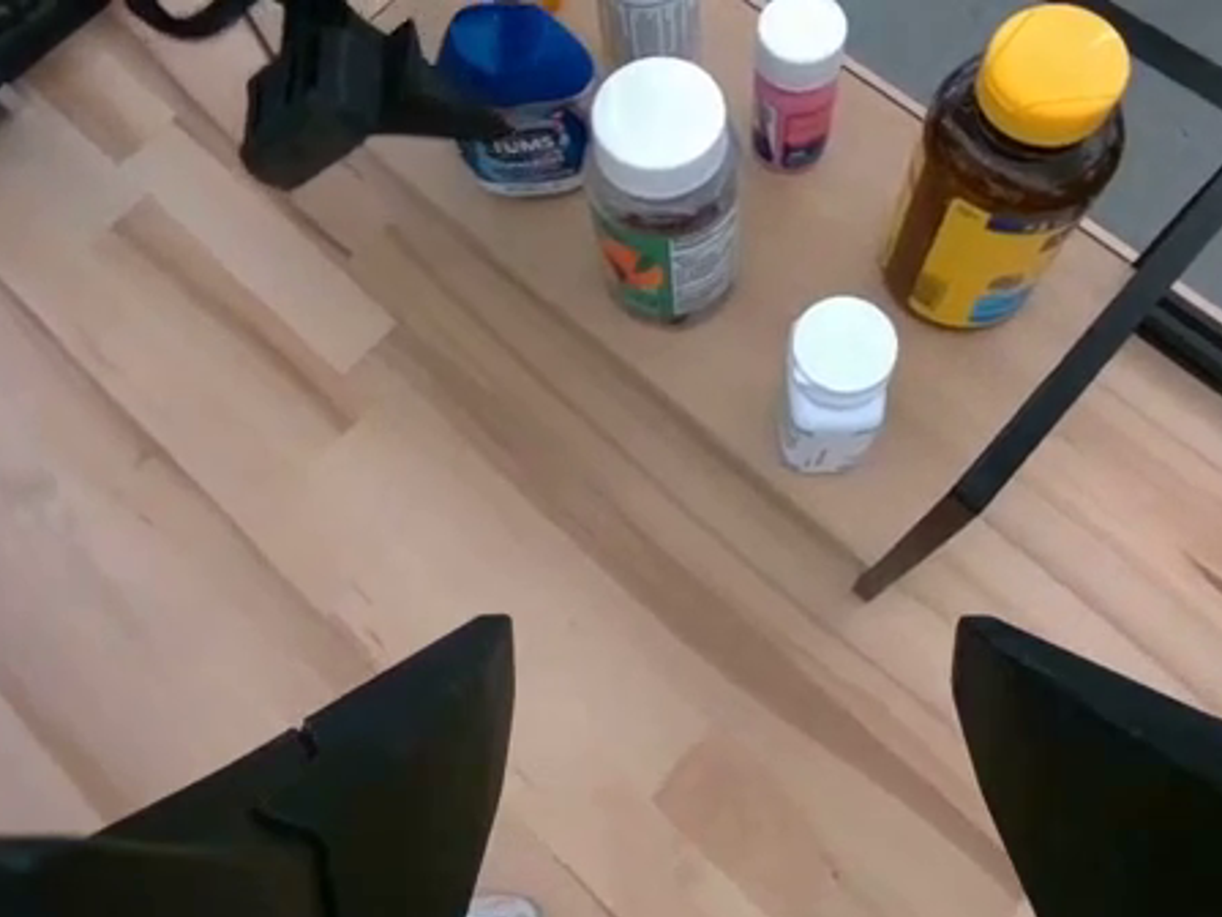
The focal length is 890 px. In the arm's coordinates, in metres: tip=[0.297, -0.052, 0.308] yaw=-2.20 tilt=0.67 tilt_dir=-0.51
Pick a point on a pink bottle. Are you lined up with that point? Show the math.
Pink bottle: pixel (800, 77)
Where the gripper would land if lowered straight down: (750, 739)
Offset right in the picture ≈ 0.030 m
Offset up in the picture ≈ 0.271 m
Picture right, in the arm's axes = (cos(yaw), sin(yaw)) = (cos(-2.20), sin(-2.20)) = (-0.589, -0.808)
Picture up, in the arm's axes = (-sin(yaw), cos(yaw)) = (0.808, -0.589)
Move = offset right · picture right + offset up · picture up = 0.030 · (-0.589, -0.808) + 0.271 · (0.808, -0.589) = (0.201, -0.184) m
Target = tip + move = (0.297, -0.052) + (0.201, -0.184) = (0.498, -0.236) m
Length of the move = √(0.201² + (-0.184)²) = 0.273 m
Lined up (within 0.02 m)? 0.273 ≥ 0.02, so no
